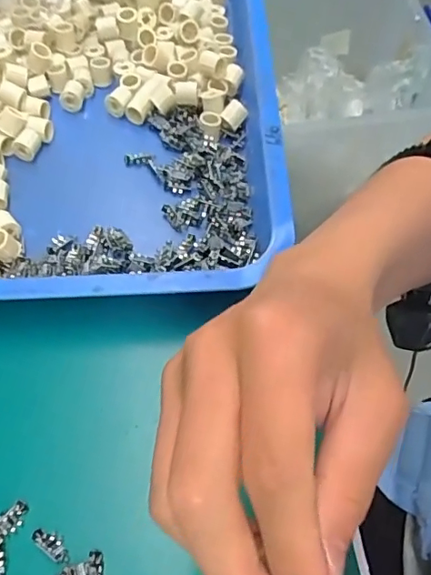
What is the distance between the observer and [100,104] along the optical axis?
52.8cm

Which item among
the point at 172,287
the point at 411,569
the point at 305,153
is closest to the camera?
the point at 172,287

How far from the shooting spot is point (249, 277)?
0.371m

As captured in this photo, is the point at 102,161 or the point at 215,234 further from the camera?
the point at 102,161

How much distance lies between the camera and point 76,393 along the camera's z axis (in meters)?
0.389

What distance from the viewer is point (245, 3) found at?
567 millimetres

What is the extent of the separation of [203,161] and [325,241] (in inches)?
9.66

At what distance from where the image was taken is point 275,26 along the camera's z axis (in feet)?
4.691

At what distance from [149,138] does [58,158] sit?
0.082m

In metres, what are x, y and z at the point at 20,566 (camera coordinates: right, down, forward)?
(-0.117, 0.167, 0.289)

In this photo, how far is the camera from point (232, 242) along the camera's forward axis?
0.424 m

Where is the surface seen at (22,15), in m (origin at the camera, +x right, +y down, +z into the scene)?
(-0.188, -0.255, 0.549)

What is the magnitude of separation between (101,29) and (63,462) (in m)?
0.404

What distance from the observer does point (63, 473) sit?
0.358 m

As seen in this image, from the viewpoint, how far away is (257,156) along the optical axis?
46.7cm

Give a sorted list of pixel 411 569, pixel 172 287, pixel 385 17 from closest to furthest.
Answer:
1. pixel 172 287
2. pixel 411 569
3. pixel 385 17

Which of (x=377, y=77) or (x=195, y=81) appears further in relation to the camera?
(x=377, y=77)

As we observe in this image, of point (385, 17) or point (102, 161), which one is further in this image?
point (385, 17)

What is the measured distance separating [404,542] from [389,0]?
1270 mm

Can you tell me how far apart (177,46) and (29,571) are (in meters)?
0.473

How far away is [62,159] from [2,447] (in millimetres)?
254

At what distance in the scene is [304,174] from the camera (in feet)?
3.893

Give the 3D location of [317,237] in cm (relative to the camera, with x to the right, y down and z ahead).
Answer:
(4.6, -2.0, 25.3)
